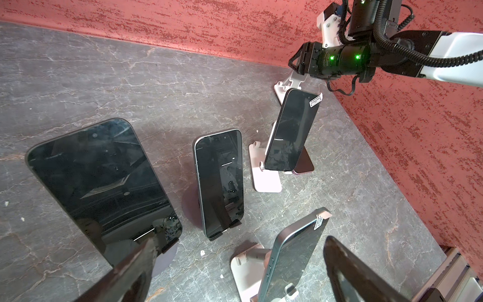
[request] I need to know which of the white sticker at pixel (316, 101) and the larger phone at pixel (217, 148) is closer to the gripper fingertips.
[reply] larger phone
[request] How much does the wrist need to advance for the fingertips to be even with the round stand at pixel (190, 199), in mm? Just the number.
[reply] 168
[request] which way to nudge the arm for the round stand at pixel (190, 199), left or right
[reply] left
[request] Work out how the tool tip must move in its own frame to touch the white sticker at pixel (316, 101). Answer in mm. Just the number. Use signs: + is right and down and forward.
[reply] [134, -24, 240]
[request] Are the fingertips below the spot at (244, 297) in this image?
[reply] no
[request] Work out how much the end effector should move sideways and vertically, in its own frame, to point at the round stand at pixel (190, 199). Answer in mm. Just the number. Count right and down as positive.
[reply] [-87, 121]
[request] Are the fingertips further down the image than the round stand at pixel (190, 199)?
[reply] yes
